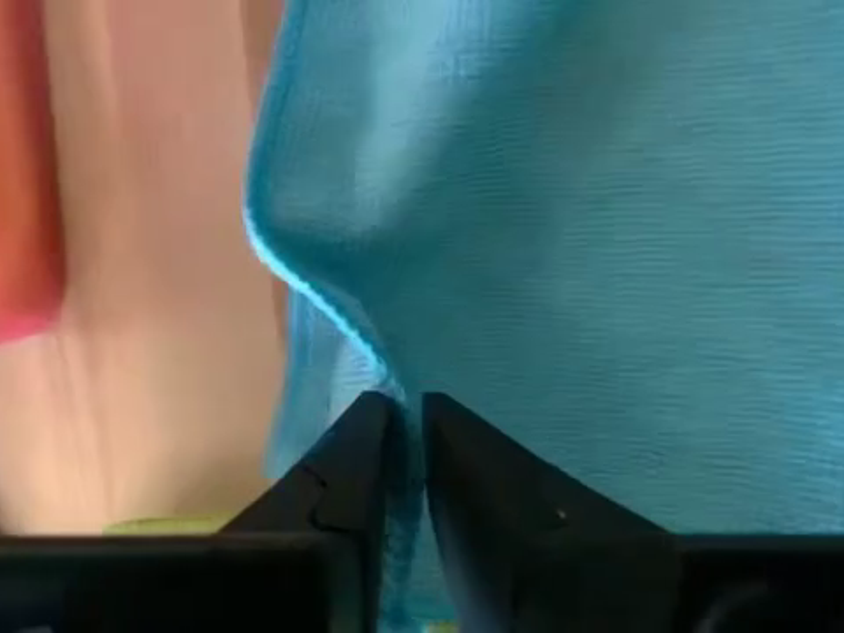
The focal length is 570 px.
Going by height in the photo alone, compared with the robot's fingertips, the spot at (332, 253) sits higher.
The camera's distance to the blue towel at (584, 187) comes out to 11.5 cm.
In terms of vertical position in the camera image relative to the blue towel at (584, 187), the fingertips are further down.
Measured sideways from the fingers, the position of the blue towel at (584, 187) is 3.6 cm right.
